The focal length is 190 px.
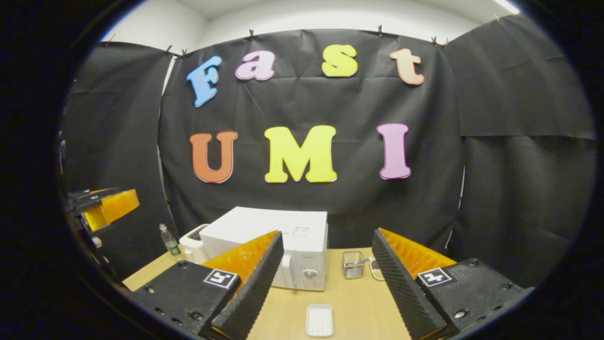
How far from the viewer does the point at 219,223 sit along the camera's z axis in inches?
24.08

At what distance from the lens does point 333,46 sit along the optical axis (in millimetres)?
791

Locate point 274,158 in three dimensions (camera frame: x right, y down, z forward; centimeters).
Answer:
(-13.8, -6.3, 89.6)

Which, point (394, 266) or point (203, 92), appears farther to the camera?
point (203, 92)

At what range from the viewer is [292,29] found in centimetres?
79.8

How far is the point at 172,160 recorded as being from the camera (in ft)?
3.141

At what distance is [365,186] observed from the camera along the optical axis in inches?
33.19

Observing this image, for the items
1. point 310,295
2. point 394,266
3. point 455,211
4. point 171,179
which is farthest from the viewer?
point 171,179

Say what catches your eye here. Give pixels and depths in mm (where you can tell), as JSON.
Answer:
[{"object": "small wire basket", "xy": [353, 265]}, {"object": "clear bottle", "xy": [169, 239]}, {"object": "table", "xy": [353, 305]}, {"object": "smaller white appliance", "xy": [192, 245], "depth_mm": 545}, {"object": "microwave", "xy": [307, 251], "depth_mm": 441}, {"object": "tray", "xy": [320, 321]}]

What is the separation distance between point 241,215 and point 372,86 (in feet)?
3.087

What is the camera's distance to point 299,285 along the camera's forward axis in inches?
18.30

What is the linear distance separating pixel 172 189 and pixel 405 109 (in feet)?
4.960

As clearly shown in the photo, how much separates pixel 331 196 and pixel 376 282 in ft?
1.687

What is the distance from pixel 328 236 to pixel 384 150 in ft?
1.917

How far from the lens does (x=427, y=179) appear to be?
775 millimetres

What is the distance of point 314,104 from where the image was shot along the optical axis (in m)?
0.851

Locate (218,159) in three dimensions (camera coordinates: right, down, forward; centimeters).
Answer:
(-46.1, -6.2, 91.6)

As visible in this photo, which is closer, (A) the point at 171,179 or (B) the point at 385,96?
(B) the point at 385,96
